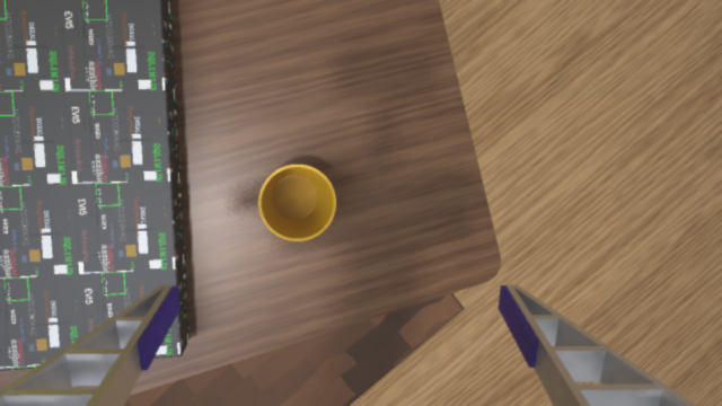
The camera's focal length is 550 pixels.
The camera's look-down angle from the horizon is 80°.
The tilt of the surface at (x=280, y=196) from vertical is 90°.
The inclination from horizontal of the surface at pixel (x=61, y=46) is 0°.
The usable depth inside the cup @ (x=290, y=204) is 4.7 centimetres.
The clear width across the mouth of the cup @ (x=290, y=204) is 4.4 centimetres.
